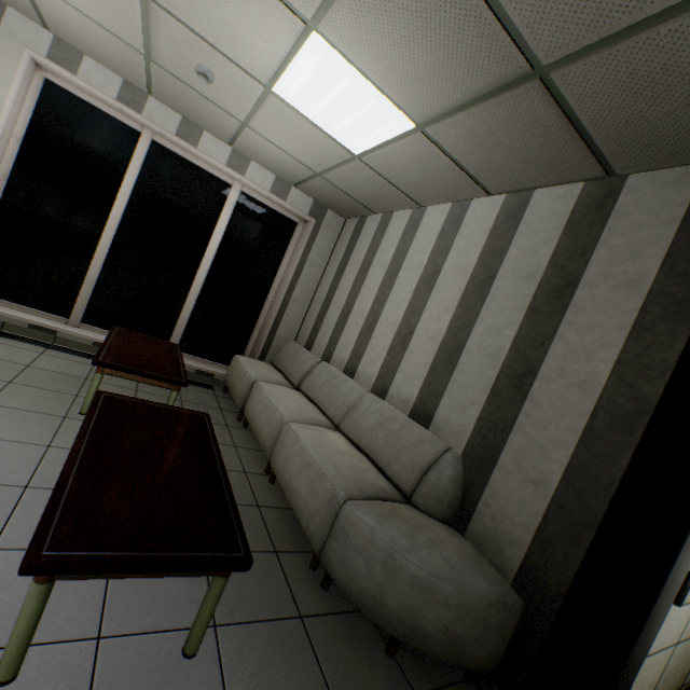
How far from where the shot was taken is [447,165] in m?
3.02

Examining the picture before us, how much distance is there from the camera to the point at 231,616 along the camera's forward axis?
1815 millimetres

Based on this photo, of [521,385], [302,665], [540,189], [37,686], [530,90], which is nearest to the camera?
[37,686]

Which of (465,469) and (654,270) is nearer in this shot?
(654,270)

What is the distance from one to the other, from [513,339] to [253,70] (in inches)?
119

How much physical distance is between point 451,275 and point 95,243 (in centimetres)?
446

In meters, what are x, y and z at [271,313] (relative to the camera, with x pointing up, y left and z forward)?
(0.51, 1.19, 5.58)

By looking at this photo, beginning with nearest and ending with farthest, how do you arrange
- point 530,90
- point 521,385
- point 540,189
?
1. point 530,90
2. point 521,385
3. point 540,189

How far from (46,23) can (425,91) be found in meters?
4.12

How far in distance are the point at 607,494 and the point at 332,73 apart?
3.22 m

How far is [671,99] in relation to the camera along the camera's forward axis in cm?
170

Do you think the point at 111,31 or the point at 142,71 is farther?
the point at 142,71

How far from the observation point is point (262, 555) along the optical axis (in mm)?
2324

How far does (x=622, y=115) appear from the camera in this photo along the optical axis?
189 centimetres

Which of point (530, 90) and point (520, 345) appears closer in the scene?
point (530, 90)

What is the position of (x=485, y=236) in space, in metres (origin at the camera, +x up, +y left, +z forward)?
(0.98, -1.28, 3.13)

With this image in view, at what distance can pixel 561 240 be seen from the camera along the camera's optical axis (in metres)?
2.53

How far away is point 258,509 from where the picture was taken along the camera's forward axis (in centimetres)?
280

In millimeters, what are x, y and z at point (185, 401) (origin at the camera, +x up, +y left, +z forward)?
(-708, 1988, 4312)

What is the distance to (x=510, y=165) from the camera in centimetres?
268

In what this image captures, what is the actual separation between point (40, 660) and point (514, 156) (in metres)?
3.77

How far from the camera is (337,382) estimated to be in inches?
162

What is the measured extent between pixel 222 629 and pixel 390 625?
0.90 meters
